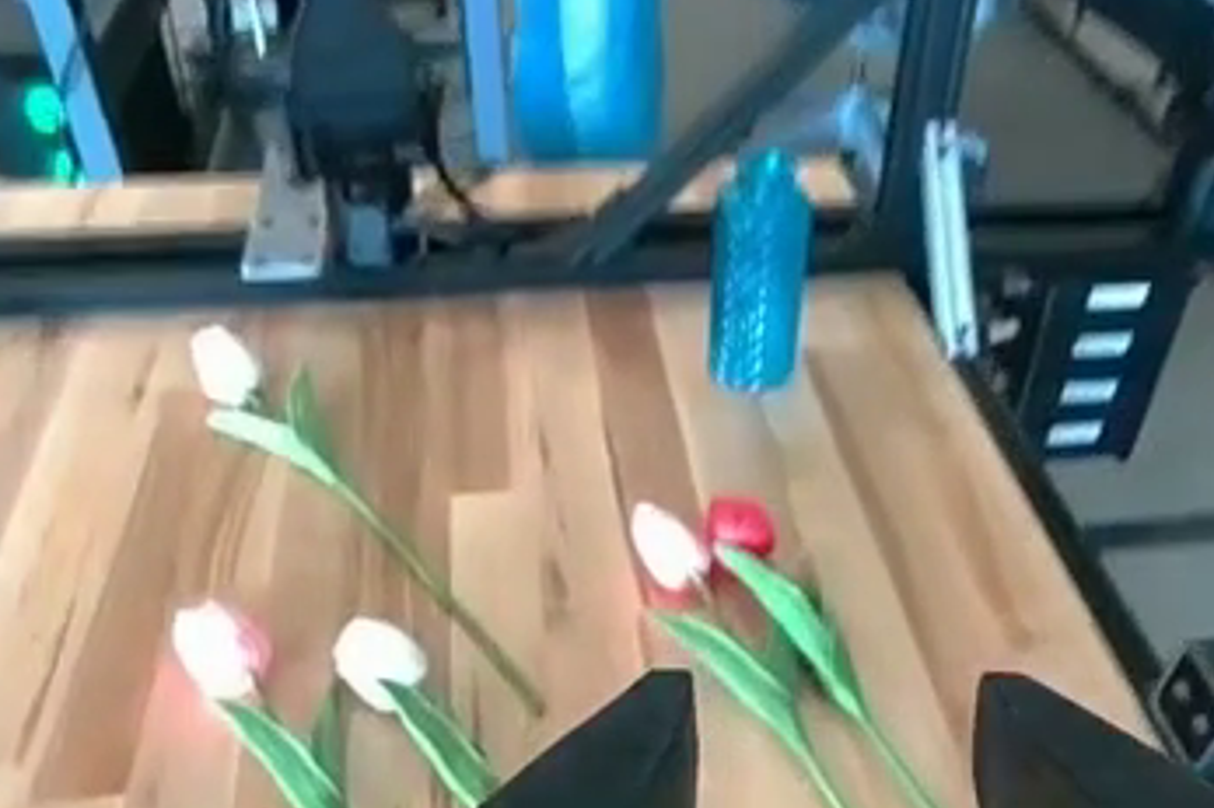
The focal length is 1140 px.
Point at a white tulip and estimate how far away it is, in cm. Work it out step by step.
Position in the image: (229, 372)
Opposite edges: (194, 339), (253, 398)
Span in the image = sqrt((253 - 194)^2 + (398 - 339)^2) = 83 px
Real span: about 4.9 cm
Distance = focal length * real span / span in the image = 1140 * 4.9 / 83 = 67.3 cm
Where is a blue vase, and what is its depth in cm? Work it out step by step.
Position in the image: (764, 222)
Opposite edges: (753, 391), (767, 153)
Span in the image = sqrt((767 - 753)^2 + (391 - 153)^2) = 238 px
Real span: about 13.9 cm
Distance = focal length * real span / span in the image = 1140 * 13.9 / 238 = 66.6 cm
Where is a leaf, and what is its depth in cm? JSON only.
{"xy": [750, 680], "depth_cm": 51.0}
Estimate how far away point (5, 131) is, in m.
2.022
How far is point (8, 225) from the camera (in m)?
0.777
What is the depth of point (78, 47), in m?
1.579
